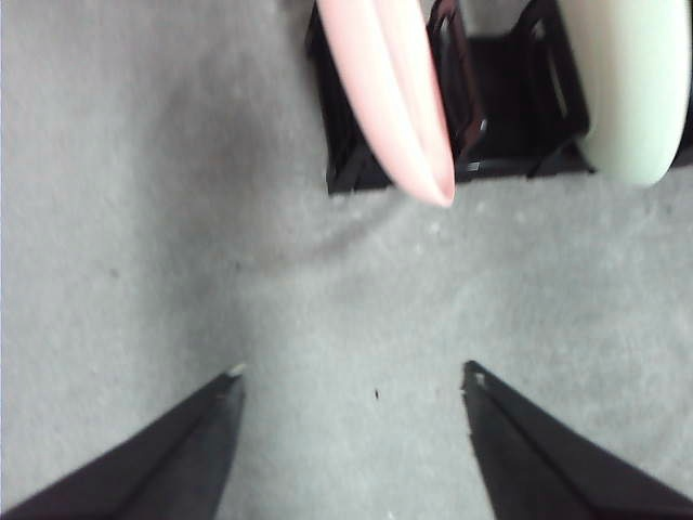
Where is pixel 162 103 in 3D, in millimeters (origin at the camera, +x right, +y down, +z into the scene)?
(-130, -107, 335)

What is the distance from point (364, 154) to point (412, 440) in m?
0.188

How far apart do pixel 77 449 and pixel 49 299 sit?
0.088 meters

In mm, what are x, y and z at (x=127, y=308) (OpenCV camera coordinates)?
(-139, 29, 301)

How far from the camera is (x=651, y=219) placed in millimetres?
413

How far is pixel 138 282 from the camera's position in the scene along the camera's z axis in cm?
30.6

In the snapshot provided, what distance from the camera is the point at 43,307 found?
29.0cm

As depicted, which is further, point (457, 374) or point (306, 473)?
point (457, 374)

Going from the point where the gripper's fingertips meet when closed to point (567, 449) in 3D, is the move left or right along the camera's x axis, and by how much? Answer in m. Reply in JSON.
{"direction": "right", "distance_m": 0.034}

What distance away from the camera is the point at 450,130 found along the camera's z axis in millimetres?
356

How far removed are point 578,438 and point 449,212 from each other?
294mm

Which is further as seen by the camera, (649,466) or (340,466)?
(649,466)

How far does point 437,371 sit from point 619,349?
5.89 inches

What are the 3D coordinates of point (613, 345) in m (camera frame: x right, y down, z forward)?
(0.197, 0.064, 0.377)

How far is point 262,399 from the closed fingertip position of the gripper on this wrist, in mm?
203

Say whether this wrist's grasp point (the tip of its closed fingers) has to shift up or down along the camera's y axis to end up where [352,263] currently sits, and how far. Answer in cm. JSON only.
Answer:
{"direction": "up", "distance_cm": 2.7}

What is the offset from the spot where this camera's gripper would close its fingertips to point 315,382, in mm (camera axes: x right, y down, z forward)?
(-26, 50, 196)

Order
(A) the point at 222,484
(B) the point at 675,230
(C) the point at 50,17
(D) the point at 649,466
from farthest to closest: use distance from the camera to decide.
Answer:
(B) the point at 675,230, (D) the point at 649,466, (C) the point at 50,17, (A) the point at 222,484

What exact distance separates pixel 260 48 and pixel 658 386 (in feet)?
1.292

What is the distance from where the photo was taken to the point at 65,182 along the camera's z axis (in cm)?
30.9

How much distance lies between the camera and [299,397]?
31.4 centimetres

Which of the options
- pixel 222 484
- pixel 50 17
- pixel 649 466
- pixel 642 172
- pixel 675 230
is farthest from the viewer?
pixel 675 230

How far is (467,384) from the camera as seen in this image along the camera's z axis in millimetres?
120

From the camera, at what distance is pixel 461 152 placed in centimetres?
33.4

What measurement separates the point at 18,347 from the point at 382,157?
0.766ft

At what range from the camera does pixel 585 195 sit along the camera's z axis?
40.3 centimetres
